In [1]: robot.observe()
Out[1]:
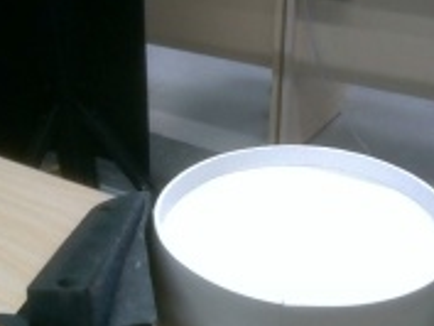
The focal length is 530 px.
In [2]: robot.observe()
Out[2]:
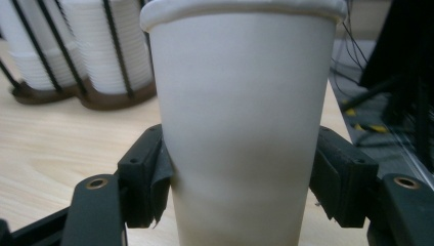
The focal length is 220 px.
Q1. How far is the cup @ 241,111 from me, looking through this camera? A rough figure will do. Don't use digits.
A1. Six centimetres

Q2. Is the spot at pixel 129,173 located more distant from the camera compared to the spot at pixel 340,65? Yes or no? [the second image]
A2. No

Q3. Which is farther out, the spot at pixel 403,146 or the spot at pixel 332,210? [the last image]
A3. The spot at pixel 403,146

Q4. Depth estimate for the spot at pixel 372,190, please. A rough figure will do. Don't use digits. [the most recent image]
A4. Six centimetres

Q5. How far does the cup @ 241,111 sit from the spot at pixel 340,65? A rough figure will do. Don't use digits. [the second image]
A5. One hundred forty-five centimetres

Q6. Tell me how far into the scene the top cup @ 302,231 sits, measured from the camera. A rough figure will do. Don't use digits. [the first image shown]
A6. Nine centimetres

